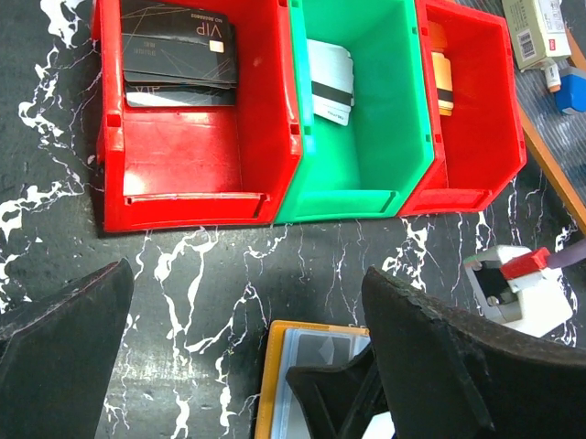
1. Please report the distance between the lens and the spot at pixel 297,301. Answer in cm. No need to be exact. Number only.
34
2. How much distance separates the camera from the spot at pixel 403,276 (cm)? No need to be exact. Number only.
40
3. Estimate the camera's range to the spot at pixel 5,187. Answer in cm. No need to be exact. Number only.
24
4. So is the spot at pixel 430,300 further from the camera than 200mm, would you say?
no
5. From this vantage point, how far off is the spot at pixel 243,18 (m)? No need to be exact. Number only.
0.30
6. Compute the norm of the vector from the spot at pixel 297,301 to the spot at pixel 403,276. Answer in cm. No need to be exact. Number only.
12
